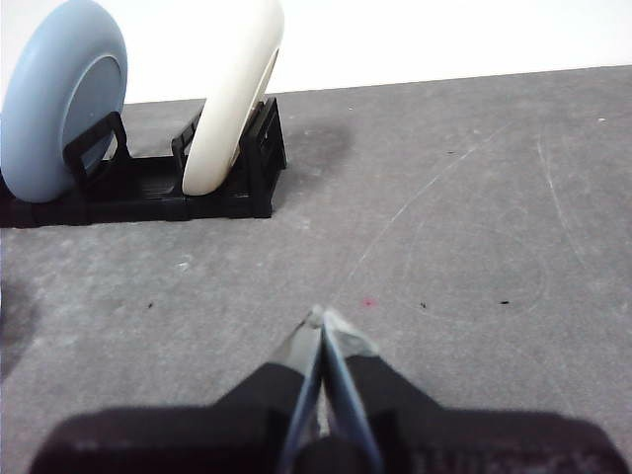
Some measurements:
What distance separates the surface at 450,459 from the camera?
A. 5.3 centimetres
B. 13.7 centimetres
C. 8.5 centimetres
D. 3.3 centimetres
A

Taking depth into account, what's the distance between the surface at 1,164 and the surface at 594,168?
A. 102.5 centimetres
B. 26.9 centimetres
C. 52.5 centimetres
C

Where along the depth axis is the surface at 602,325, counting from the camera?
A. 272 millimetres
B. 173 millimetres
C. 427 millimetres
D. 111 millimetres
A

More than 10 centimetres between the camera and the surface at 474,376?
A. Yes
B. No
A

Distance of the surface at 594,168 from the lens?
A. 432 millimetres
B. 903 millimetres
A

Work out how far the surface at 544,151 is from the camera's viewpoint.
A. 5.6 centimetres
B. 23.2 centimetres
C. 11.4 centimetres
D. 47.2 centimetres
D

